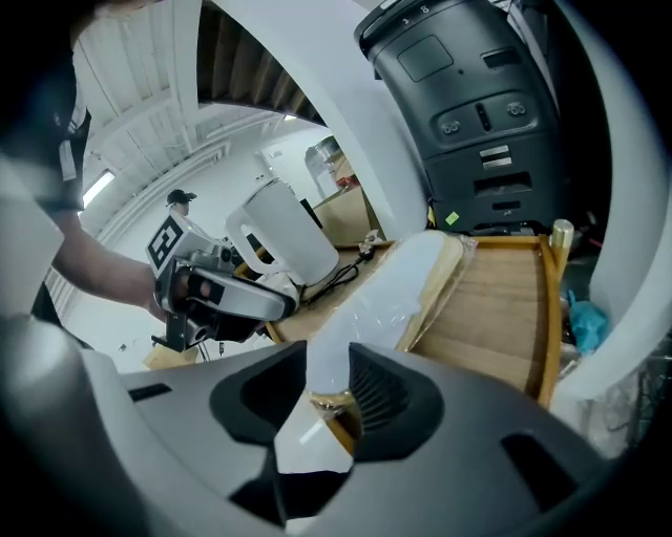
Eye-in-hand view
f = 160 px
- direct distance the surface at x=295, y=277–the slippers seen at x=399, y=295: 29.0 centimetres.
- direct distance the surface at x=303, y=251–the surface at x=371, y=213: 45.0 centimetres.
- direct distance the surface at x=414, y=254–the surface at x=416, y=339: 11.3 centimetres.
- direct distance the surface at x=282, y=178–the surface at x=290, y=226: 318.0 centimetres.
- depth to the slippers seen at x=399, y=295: 16.2 centimetres.
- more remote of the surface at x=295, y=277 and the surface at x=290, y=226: The surface at x=295, y=277.
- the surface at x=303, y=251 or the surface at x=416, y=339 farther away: The surface at x=303, y=251.
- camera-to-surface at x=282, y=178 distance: 287.5 centimetres.
